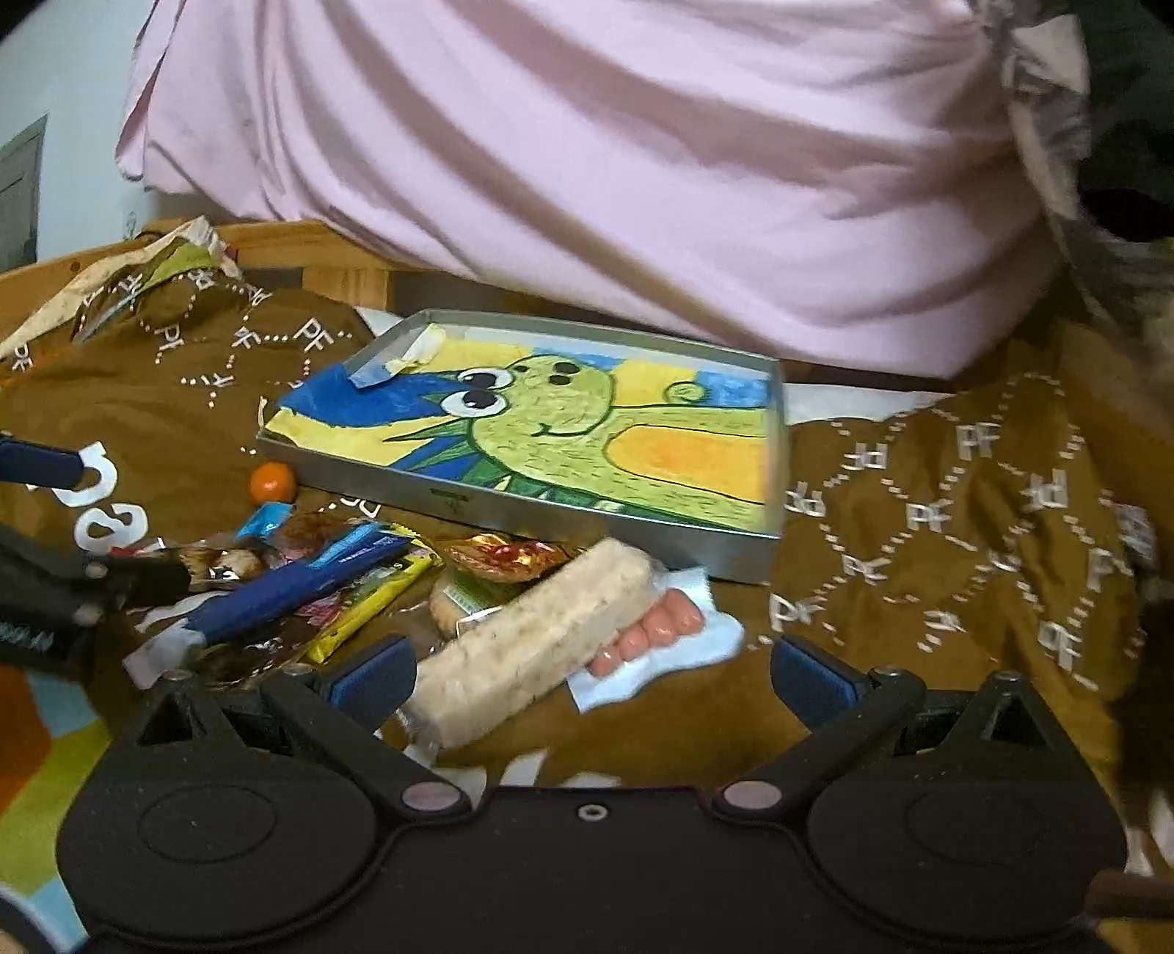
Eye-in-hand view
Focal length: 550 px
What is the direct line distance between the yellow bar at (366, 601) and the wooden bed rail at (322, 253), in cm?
Roughly 45.9cm.

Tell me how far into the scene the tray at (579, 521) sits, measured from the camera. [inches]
It's about 11.4in away.

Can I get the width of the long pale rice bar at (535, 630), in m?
About 0.042m, judging by the image.

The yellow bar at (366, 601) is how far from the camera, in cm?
Roughly 25.7cm.

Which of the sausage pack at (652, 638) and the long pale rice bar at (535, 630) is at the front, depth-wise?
Should be the long pale rice bar.

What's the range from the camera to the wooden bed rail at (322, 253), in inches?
Looks like 20.2in.

